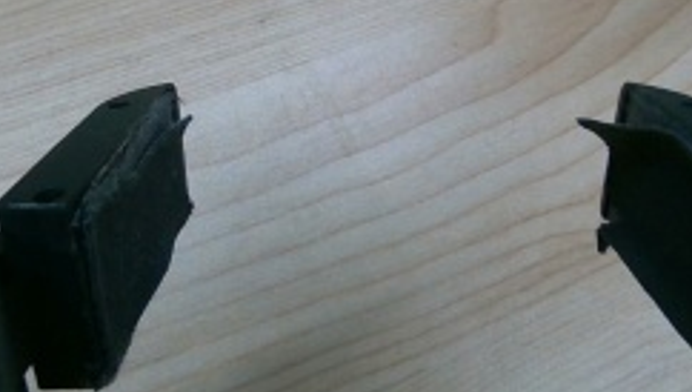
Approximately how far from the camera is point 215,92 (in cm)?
16.8

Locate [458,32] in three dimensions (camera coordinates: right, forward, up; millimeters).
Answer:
(34, 183, 49)

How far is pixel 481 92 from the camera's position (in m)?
0.176

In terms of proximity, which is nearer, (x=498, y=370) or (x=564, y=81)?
(x=498, y=370)

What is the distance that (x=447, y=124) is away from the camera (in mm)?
171

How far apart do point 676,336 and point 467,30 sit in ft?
0.328

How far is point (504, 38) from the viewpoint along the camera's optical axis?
183 millimetres

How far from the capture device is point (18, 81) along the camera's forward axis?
16.4cm

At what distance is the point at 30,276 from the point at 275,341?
78 mm

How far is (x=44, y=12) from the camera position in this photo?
0.172 meters

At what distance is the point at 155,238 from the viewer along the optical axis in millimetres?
97

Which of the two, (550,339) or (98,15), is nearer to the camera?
(550,339)

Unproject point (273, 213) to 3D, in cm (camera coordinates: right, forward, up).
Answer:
(-1.8, 15.7, -0.4)

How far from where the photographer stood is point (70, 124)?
0.527 feet

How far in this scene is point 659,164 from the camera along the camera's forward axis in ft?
0.298

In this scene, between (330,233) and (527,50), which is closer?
(330,233)

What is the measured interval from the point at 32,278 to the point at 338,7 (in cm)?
13.0

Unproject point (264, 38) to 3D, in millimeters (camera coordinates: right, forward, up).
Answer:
(-23, 175, 45)

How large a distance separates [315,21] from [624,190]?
108mm

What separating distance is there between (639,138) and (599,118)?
87 millimetres

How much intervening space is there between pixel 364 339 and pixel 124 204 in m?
0.080
